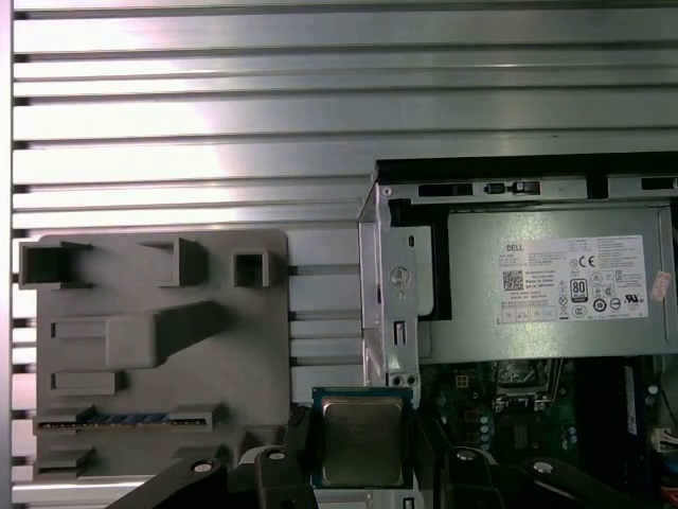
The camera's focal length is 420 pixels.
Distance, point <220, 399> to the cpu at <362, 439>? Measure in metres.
0.245 m
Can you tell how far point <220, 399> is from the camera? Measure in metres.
0.362 m
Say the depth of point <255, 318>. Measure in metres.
0.365 m
